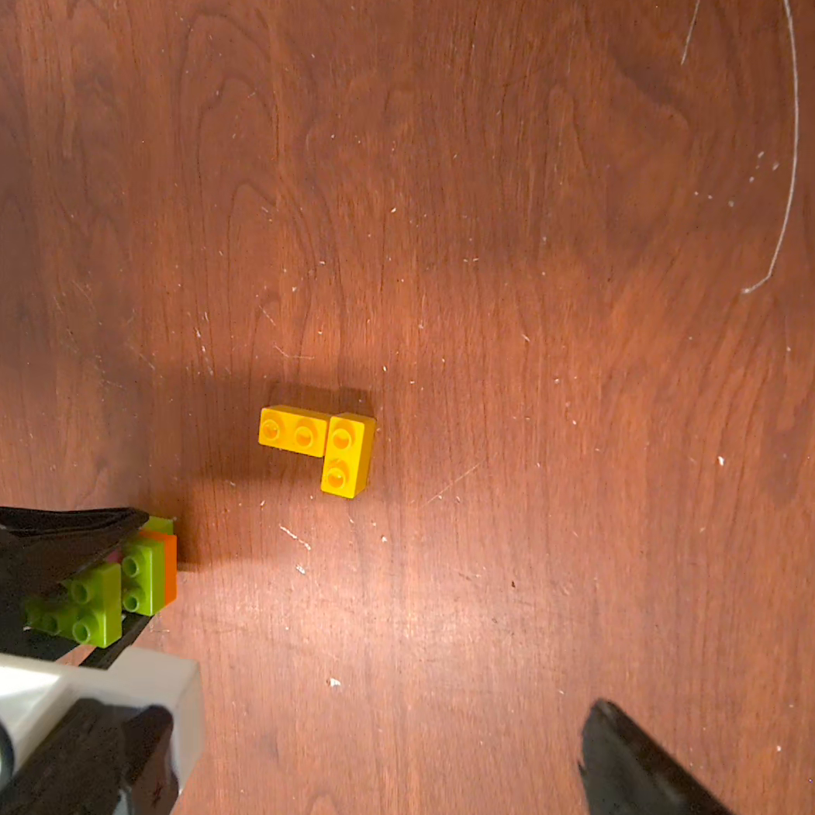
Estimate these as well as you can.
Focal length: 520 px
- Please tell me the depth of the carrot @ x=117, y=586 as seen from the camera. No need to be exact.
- about 24 centimeters
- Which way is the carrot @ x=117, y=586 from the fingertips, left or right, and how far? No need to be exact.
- 11 centimeters to the left
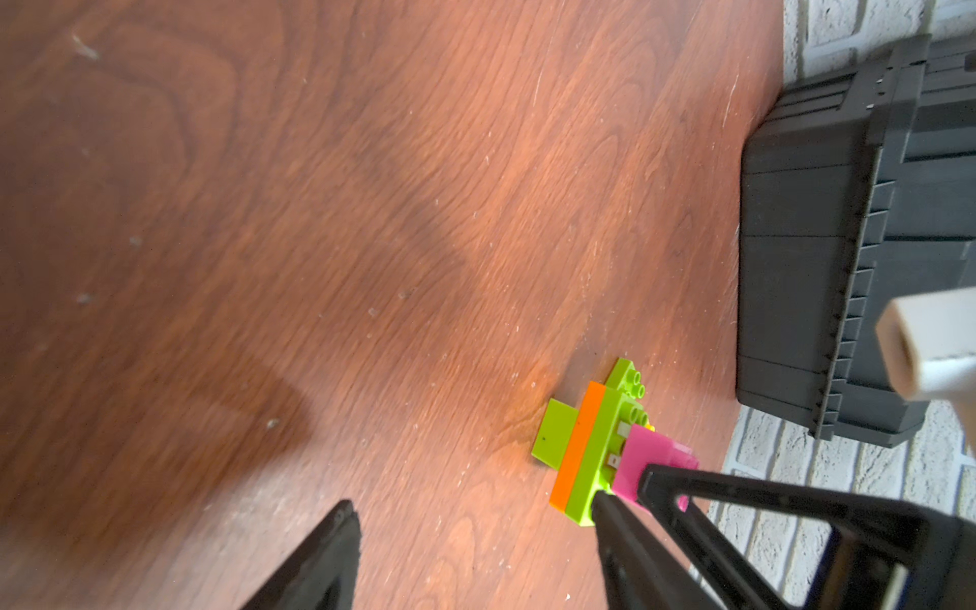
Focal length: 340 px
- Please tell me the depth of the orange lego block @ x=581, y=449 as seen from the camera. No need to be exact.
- about 18 centimeters
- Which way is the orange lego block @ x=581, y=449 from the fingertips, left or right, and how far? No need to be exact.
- 5 centimeters to the right
